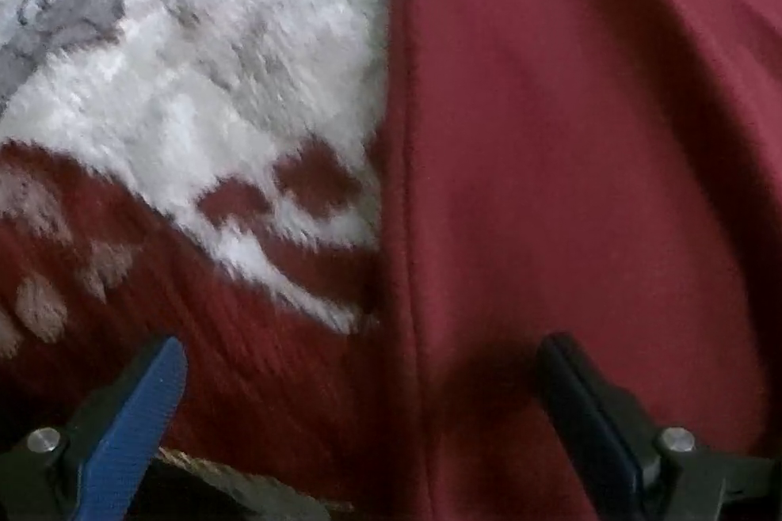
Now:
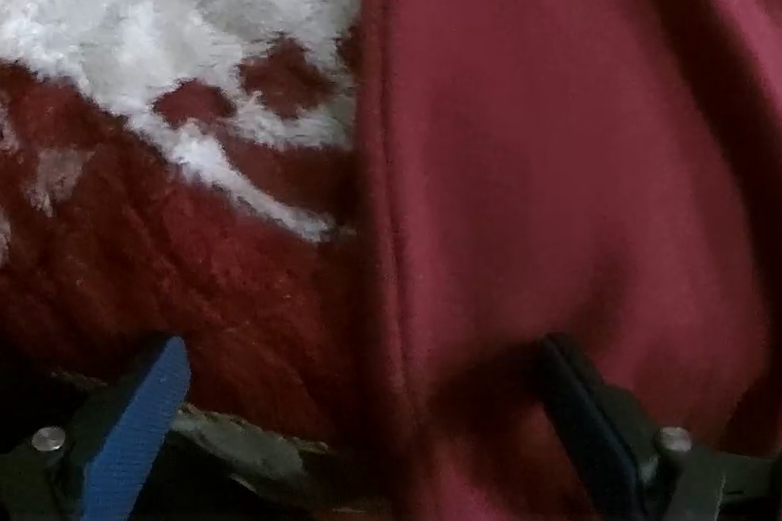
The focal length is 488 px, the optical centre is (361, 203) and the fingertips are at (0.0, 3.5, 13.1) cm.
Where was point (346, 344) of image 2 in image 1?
[371, 421]
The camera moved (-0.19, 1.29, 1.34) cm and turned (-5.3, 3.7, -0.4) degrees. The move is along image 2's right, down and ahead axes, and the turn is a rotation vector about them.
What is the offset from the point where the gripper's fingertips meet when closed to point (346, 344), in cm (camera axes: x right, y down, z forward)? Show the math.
Same point in image 1: (371, 421)
Lens distortion: too large to triangulate
Depth by eye: about 10.8 cm
Right of the camera = (x - centre x) * depth / focal length = (346 - 361) * 10.8 / 488 = -0.3 cm
Down from the camera = (y - centre y) * depth / focal length = (344 - 203) * 10.8 / 488 = 3.1 cm
From the fingertips = (right, down, depth) - fingertips = (-0.3, 3.1, 10.8) - (0.0, 3.5, 13.1) = (-0.3, -0.4, -2.3) cm
Between the fingers? yes
